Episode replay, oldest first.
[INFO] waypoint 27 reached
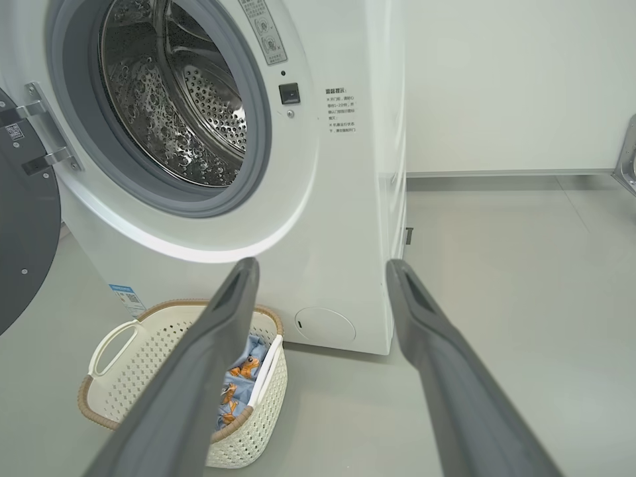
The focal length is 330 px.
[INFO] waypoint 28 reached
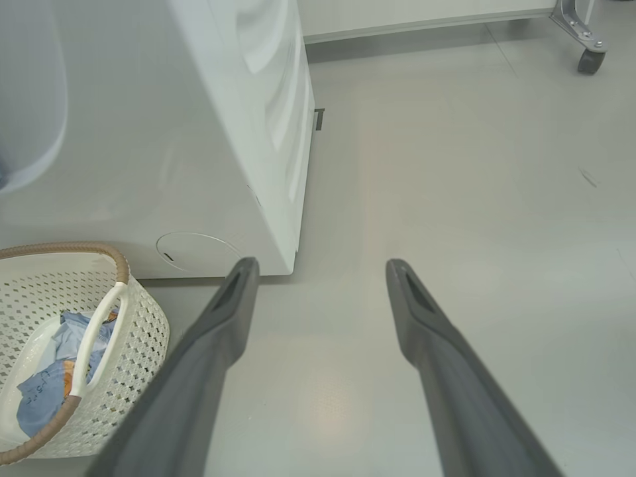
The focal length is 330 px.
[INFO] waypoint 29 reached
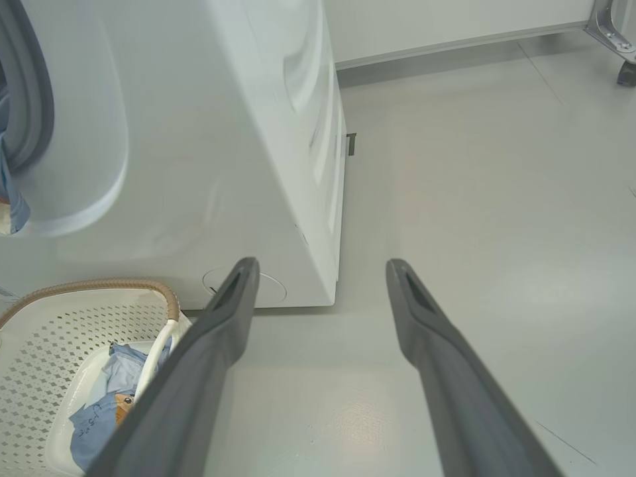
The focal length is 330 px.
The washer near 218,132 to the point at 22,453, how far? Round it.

~48 cm

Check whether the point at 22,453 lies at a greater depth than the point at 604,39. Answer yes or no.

no

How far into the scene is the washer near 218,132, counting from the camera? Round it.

~23 cm

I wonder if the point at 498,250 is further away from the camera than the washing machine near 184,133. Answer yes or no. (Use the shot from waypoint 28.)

yes

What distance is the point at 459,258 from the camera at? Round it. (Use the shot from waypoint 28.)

~46 cm

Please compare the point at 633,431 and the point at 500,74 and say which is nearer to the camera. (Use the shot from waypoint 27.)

the point at 633,431

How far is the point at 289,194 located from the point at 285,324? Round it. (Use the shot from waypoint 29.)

~24 cm

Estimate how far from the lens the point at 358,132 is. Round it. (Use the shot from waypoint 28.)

~65 cm

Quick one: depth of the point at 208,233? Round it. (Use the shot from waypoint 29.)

~33 cm

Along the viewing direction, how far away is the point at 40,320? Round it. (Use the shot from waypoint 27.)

~80 cm

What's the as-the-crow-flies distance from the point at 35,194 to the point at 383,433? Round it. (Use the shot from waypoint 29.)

~45 cm

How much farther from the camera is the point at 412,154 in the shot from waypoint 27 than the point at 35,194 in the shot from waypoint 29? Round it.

63 cm

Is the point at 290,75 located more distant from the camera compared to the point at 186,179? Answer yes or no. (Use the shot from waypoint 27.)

no

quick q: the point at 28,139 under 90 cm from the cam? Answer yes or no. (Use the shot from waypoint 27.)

yes

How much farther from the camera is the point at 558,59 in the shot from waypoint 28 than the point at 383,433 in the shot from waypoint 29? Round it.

35 cm

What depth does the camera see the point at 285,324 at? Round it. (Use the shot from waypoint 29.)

~47 cm

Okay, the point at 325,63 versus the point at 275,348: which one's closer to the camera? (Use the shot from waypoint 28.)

the point at 275,348

